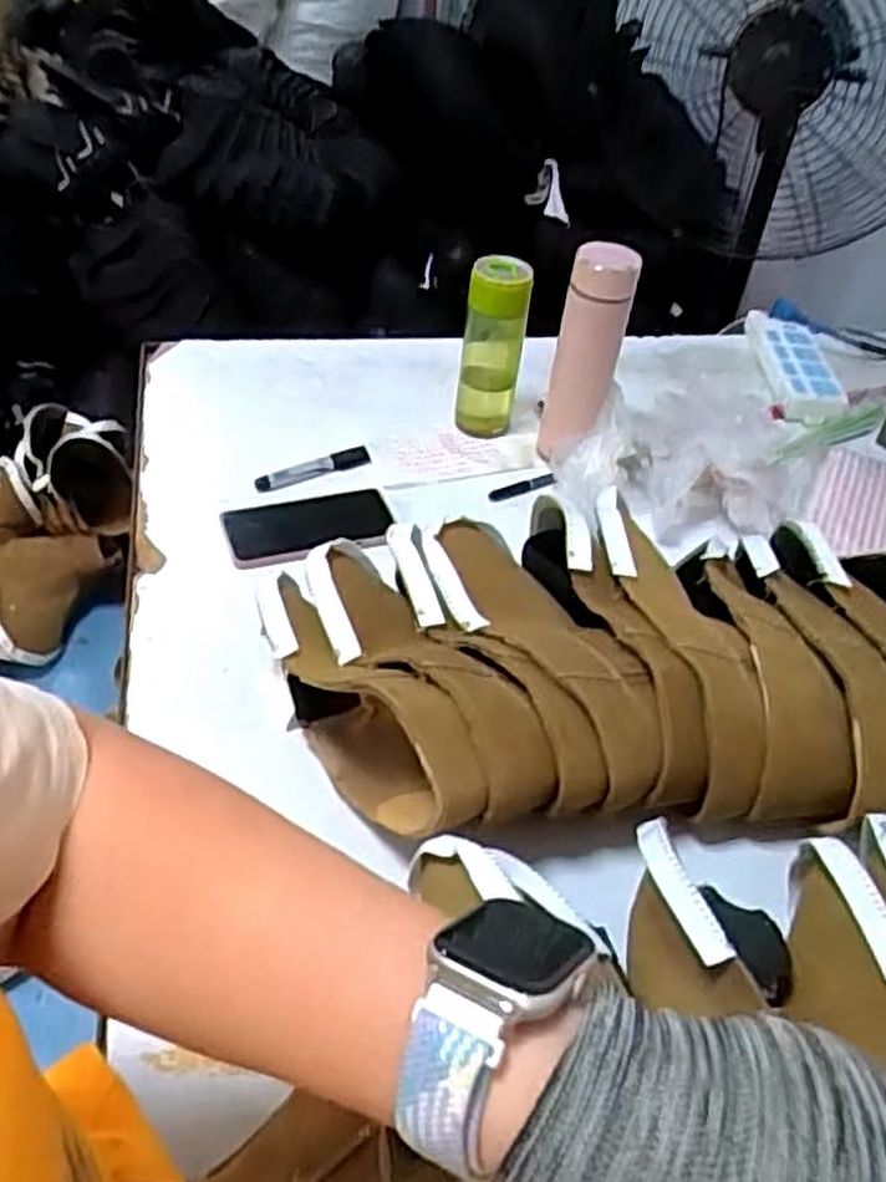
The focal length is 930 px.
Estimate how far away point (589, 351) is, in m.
0.945
